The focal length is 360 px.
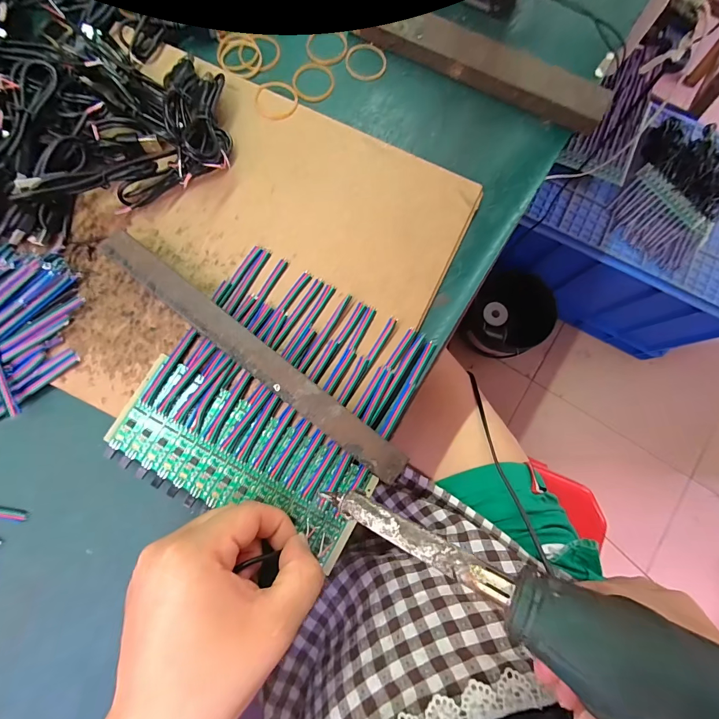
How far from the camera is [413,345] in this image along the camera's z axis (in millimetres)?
243

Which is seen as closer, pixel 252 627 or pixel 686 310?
pixel 252 627

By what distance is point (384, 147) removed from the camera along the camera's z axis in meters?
0.265

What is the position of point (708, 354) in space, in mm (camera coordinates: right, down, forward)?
(1088, -17, 1112)

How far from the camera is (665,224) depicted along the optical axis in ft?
2.466

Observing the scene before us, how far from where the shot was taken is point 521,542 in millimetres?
332

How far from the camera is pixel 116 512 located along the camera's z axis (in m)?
0.225

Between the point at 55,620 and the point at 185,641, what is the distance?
14.4 centimetres

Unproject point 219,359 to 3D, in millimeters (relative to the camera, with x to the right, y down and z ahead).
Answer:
(-94, 0, 238)

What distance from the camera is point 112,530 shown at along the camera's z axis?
0.225 meters

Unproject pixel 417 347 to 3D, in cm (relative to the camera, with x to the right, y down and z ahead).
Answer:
(3.9, -0.8, 24.3)

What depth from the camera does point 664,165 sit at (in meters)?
0.744

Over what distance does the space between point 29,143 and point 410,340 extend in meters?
0.276

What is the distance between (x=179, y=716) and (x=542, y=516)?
33.7 centimetres

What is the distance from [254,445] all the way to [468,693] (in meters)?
0.218

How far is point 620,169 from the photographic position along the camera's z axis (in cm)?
74.8

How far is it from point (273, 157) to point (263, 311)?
0.386 ft

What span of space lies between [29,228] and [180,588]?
0.252 m

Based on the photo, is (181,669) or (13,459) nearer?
(181,669)

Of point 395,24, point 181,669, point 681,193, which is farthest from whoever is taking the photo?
point 681,193

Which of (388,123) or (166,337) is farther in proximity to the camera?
(388,123)

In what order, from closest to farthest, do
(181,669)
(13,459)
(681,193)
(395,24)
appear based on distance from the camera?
(181,669), (13,459), (395,24), (681,193)

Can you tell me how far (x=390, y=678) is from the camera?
26.0 cm
